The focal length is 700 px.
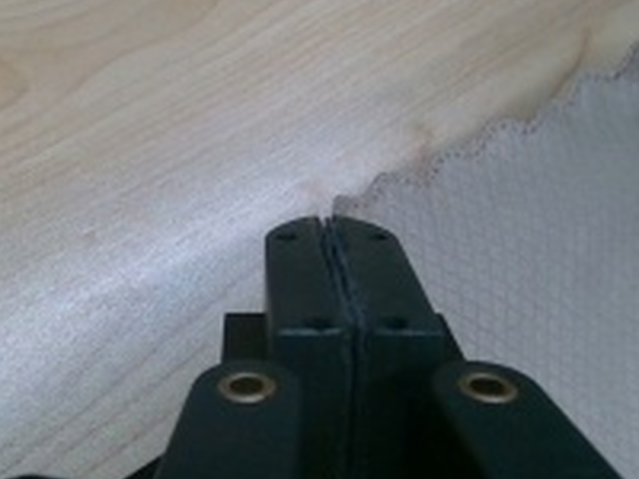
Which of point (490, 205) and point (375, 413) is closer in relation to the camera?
point (375, 413)

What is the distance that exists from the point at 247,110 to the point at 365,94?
0.030 m

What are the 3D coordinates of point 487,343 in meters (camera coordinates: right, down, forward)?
(0.031, 0.020, 0.134)

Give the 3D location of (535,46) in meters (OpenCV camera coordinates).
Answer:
(0.057, -0.052, 0.191)

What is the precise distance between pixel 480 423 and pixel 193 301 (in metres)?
0.080

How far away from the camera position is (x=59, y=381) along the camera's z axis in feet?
0.402

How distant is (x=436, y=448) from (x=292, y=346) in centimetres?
1.9

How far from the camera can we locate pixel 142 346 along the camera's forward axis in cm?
12.9

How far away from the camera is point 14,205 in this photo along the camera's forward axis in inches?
5.32

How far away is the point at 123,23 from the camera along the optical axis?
0.162 metres

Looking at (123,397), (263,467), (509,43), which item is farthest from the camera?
(509,43)

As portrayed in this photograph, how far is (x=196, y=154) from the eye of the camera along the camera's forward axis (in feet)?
0.494

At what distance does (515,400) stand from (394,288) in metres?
0.024

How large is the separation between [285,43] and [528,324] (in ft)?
0.286

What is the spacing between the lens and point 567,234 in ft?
0.490

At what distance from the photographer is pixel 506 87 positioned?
18.2cm

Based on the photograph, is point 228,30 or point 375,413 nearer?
point 375,413

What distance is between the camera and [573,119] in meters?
0.149

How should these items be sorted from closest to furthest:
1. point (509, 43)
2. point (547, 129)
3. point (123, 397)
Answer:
point (123, 397) → point (547, 129) → point (509, 43)

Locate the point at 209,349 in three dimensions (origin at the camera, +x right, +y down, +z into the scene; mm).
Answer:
(-21, 21, 132)

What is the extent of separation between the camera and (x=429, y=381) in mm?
73

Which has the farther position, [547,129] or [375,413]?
[547,129]

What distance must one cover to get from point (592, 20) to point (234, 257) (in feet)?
0.422
